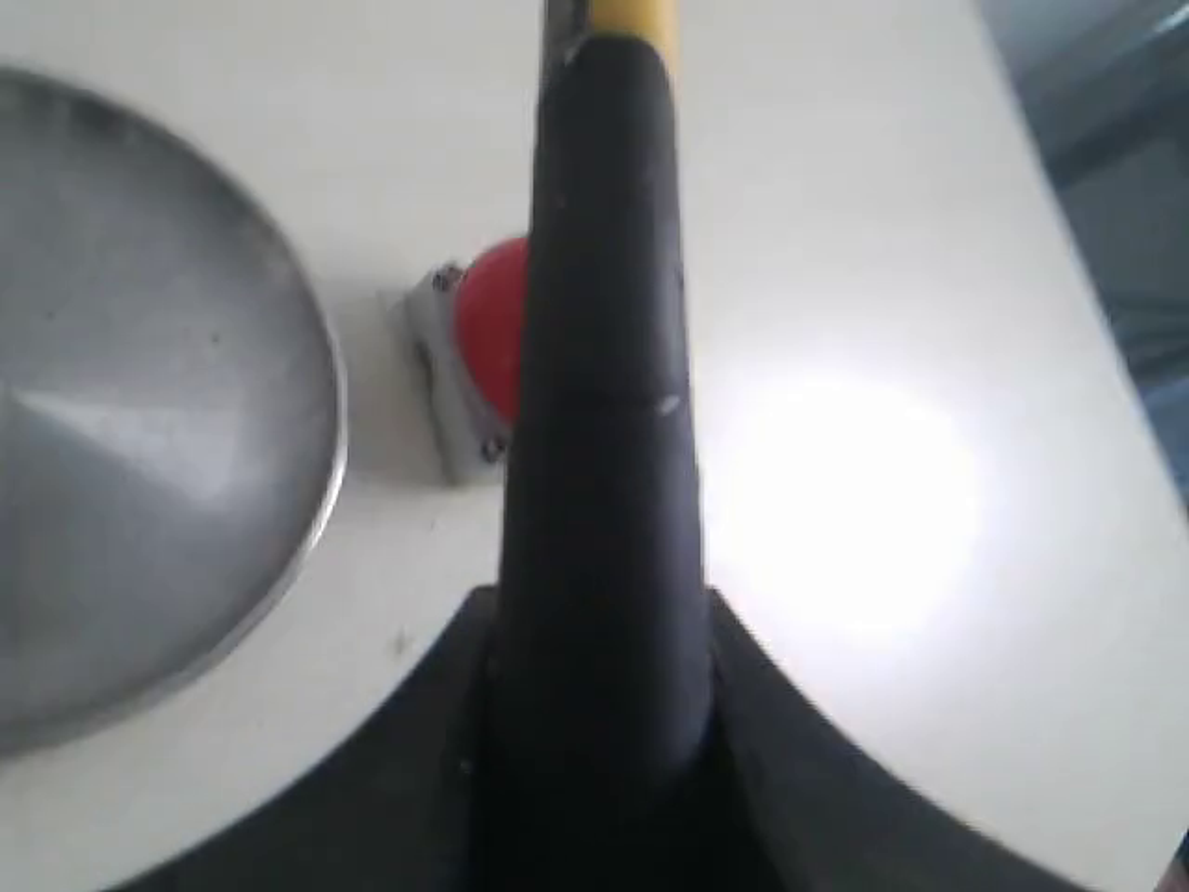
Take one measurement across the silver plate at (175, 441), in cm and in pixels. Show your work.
True size ≈ 18.5 cm
Edges: (172, 138), (172, 686)
Size in pixels = 686 - 138 = 548 px
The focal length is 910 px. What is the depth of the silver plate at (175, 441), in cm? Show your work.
Distance = focal length × true size / size in pixels = 910 × 18.5 / 548 = 30.7 cm
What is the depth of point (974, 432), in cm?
60.5
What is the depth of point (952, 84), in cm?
76.5
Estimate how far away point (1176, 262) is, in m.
1.941
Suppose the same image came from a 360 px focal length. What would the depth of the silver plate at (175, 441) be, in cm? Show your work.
Distance = focal length × true size / size in pixels = 360 × 18.5 / 548 = 12.2 cm
